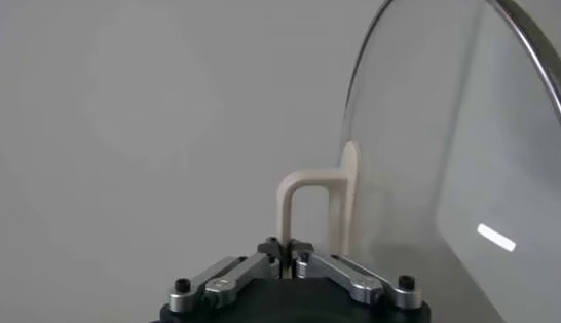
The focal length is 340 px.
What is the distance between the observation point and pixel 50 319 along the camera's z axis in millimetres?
748

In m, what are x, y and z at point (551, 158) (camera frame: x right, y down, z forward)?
(0.270, -0.003, 0.346)

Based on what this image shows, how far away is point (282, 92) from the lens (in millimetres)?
565

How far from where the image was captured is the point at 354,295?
15.8cm

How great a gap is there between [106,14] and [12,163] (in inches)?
13.48

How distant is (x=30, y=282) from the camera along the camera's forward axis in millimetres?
713

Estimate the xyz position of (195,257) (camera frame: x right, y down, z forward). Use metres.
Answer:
(-0.175, 0.197, 0.684)

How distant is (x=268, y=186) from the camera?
0.62 metres

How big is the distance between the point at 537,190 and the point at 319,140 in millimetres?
314

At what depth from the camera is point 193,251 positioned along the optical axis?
26.71 inches

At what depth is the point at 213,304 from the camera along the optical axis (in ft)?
0.49

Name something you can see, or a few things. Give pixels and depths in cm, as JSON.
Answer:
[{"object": "lid", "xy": [469, 158], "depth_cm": 49.9}]

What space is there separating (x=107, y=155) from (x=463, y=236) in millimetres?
612

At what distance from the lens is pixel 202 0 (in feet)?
1.70

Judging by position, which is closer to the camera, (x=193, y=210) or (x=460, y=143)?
(x=460, y=143)

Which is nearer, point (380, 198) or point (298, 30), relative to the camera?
point (298, 30)

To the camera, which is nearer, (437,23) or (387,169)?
(437,23)

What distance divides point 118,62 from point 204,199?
0.28 metres
